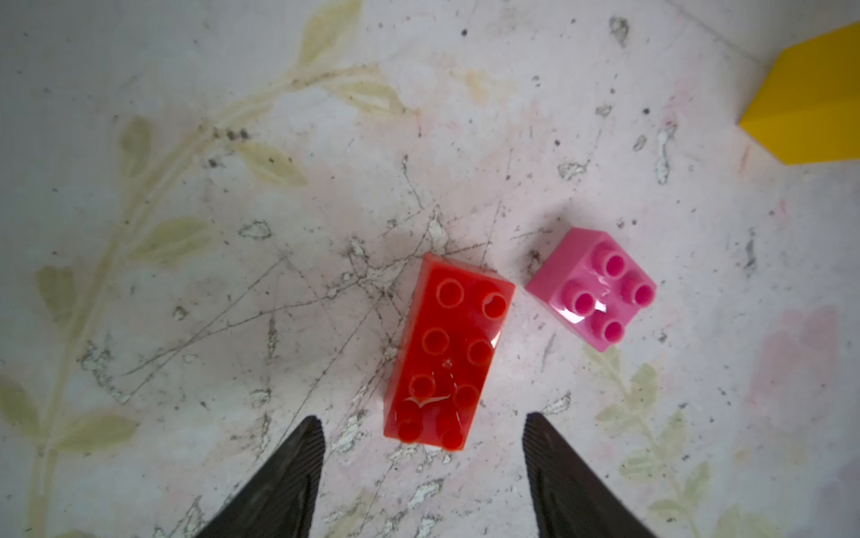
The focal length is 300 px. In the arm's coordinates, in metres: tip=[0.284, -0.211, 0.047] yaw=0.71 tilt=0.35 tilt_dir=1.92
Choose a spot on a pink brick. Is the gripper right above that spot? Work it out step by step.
Pink brick: pixel (589, 284)
Spot straight below the gripper: (419, 407)
Offset right in the picture ≈ 0.062 m
Offset up in the picture ≈ 0.040 m
Picture right, in the arm's axes = (cos(yaw), sin(yaw)) = (cos(0.71), sin(0.71)) = (0.758, 0.652)
Picture up, in the arm's axes = (-sin(yaw), cos(yaw)) = (-0.652, 0.758)
Move = offset right * picture right + offset up * picture up = 0.062 * (0.758, 0.652) + 0.040 * (-0.652, 0.758) = (0.021, 0.071) m
New position = tip + move = (0.284, -0.211) + (0.021, 0.071) = (0.305, -0.140) m
Length of the move = sqrt(0.021^2 + 0.071^2) = 0.074 m
Lined up (within 0.02 m)? 0.074 >= 0.02, so no
